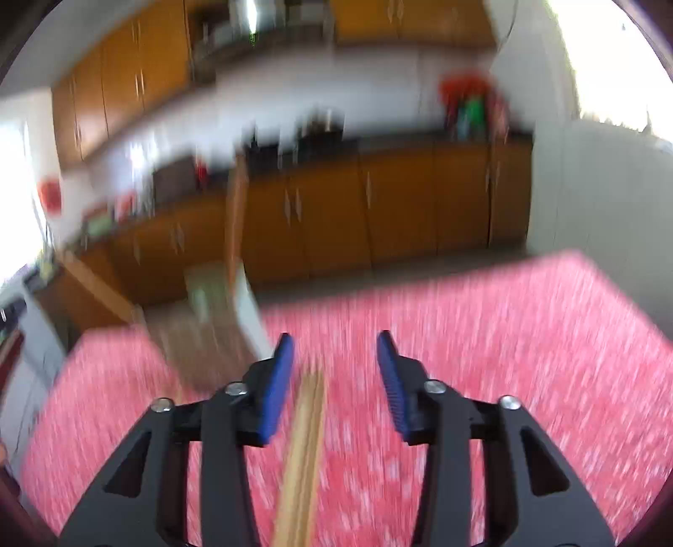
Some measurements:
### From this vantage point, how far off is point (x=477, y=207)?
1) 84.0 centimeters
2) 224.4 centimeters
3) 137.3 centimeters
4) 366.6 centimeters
3

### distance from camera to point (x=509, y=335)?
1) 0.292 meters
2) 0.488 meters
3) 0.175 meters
1

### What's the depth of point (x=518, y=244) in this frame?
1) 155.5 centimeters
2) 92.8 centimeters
1

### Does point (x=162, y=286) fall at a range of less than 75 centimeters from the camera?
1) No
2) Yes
1

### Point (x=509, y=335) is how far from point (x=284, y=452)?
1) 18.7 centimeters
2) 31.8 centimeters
2

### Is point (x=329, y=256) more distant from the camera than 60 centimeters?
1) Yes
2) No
1

